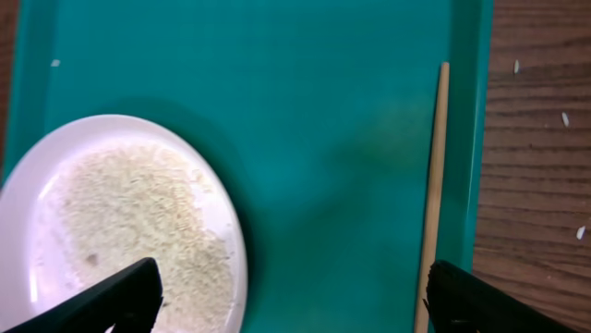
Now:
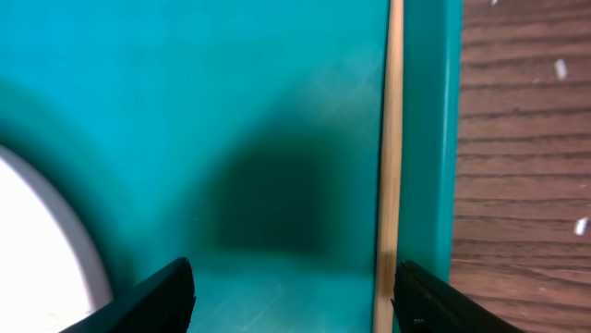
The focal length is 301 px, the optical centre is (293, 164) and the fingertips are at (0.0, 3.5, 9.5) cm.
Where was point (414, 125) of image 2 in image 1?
[452, 152]
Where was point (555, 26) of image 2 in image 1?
[561, 89]
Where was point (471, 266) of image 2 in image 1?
[493, 254]
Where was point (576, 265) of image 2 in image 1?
[577, 261]
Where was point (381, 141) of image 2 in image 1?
[430, 164]
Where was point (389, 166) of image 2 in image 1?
[434, 180]
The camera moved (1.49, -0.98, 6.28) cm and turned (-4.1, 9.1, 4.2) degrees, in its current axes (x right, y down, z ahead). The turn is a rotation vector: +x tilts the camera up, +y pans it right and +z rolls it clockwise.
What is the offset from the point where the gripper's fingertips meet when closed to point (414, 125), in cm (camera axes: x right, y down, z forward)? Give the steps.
In image 1: (452, 152)
Lens distortion: small, but the point shifts too little to triangulate reliably
Depth by eye ≈ 10.5 cm
Right of the camera = (x - centre x) · depth / focal length = (414 - 293) · 10.5 / 301 = 4.2 cm
Down from the camera = (y - centre y) · depth / focal length = (125 - 164) · 10.5 / 301 = -1.4 cm
Offset = (right, down, depth) - fingertips = (4.2, -1.4, 10.5) - (0.0, 3.5, 9.5) = (4.2, -4.9, 1.0) cm
Between the fingers? no
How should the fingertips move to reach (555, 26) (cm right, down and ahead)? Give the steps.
In image 1: (561, 89)
Lens distortion: small
Without the rotation = (561, 89) rotated by (4.1, -9.1, -4.2) degrees = (484, 60)
Disparity in x = 484 - 555 = -71 px
Pixels from centre = 484 - 293 = 191 px
Depth = (focal length · move right - pixels from centre · move ahead) / disparity = (301 · 1.49 - 191 · 6.28) / (-71) = (448.49 - 1199.48) / (-71) = -750.99 / (-71) = 10.6 cm
Right of the camera ≈ 9.4 cm
Down from the camera ≈ -4.9 cm
Offset = (right, down, depth) - fingertips = (9.4, -4.9, 10.6) - (0.0, 3.5, 9.5) = (9.4, -8.4, 1.1) cm
Between the fingers? no
